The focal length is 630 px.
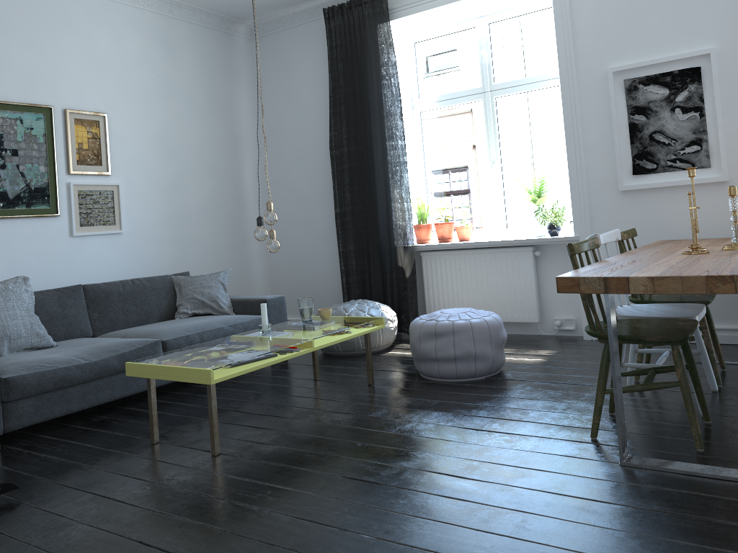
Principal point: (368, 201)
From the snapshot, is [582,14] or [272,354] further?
[582,14]

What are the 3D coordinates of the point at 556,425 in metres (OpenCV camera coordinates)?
(0.85, 1.02, 2.88)

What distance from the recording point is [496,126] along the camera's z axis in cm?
559

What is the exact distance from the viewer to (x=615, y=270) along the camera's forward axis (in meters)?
2.49

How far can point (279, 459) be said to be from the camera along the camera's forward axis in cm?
270

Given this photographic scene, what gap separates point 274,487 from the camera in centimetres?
241

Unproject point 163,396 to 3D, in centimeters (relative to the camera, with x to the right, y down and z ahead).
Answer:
(-130, 123, 400)

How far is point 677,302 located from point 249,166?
4234 mm

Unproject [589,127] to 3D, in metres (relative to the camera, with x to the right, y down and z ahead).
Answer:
(1.63, -0.54, 4.68)

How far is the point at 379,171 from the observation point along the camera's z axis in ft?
18.1

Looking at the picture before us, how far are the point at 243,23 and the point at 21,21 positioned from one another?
2.21 metres

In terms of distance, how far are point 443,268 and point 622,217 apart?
4.98 ft

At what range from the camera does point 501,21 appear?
557 centimetres

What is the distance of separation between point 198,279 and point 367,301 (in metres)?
1.33

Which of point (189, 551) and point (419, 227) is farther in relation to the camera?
point (419, 227)

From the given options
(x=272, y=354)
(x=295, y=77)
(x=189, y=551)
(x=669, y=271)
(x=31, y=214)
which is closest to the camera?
(x=189, y=551)

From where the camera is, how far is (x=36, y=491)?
2568 mm

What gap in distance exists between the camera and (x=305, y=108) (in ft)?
20.3

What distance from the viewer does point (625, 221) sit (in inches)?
179

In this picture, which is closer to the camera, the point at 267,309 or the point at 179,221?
the point at 267,309

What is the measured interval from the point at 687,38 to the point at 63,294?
15.0 ft

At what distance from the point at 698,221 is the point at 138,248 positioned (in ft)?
13.9

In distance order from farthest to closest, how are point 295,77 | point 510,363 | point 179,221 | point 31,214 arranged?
1. point 295,77
2. point 179,221
3. point 31,214
4. point 510,363
